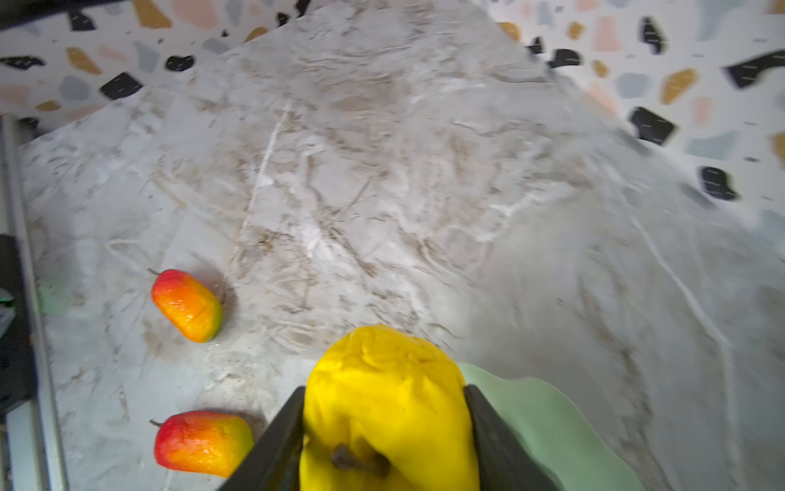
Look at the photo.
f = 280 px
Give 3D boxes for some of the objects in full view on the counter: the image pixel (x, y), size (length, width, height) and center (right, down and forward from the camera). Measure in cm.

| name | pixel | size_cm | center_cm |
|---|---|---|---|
| red yellow toy mango | [193, 309] | [7.6, 4.1, 4.0] | [-20.3, 5.7, 28.1] |

